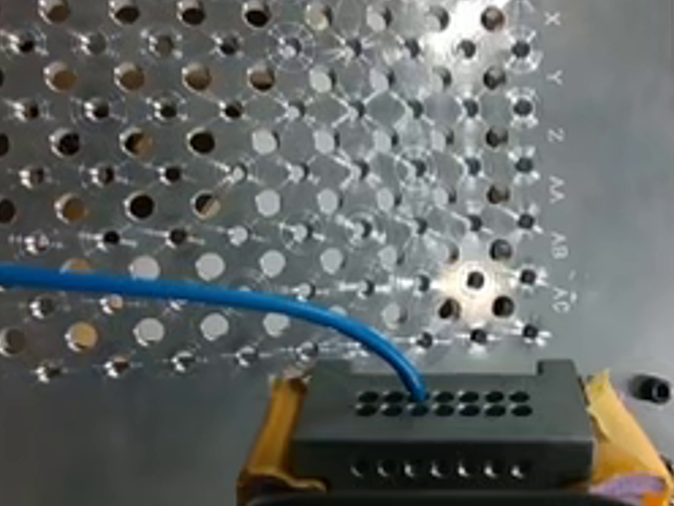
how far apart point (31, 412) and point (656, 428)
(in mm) 217
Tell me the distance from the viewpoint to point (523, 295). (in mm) 288
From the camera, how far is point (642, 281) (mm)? 295
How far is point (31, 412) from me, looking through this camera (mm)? 265
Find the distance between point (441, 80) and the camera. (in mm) 284
